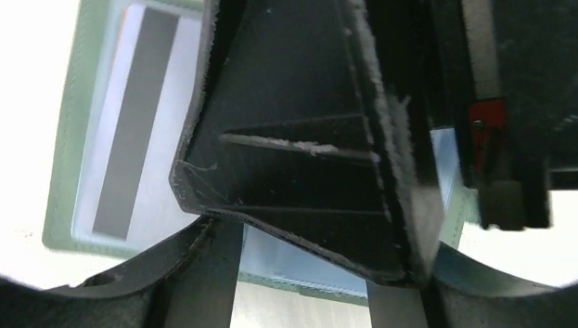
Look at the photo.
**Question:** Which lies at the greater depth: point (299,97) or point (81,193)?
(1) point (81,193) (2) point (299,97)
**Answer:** 1

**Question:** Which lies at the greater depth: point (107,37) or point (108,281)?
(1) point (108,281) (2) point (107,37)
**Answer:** 2

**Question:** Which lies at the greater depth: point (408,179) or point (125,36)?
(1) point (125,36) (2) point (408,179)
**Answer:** 1

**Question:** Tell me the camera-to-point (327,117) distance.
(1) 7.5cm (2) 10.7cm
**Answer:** 1

